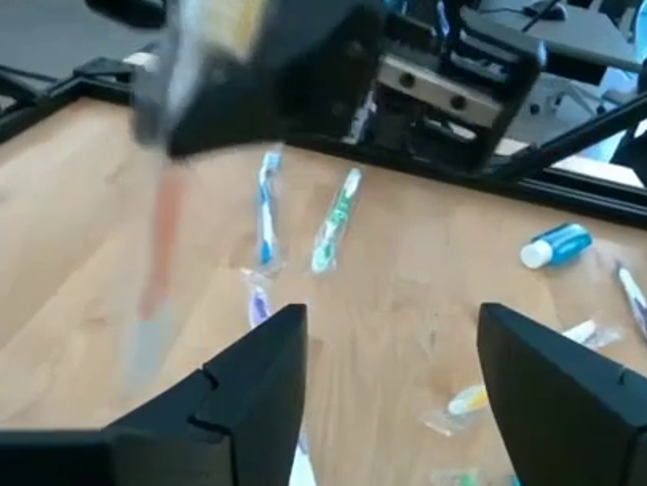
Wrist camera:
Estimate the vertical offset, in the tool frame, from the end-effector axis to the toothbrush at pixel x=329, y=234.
down 10.5 cm
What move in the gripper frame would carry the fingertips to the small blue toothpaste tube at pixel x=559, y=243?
right 19.7 cm, then down 12.5 cm, then forward 36.5 cm
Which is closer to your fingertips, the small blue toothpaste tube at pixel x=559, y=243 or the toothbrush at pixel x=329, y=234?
the toothbrush
